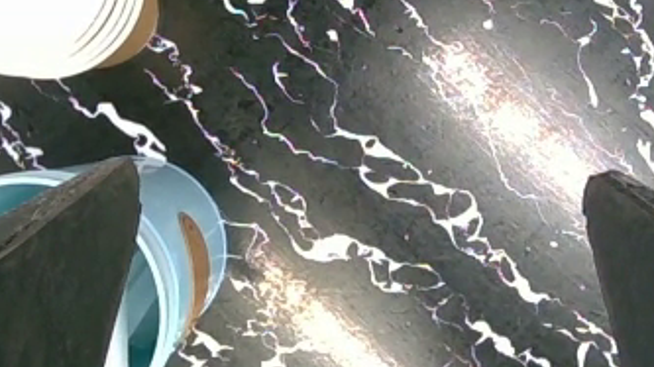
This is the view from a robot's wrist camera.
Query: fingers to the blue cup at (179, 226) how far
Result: 212 millimetres
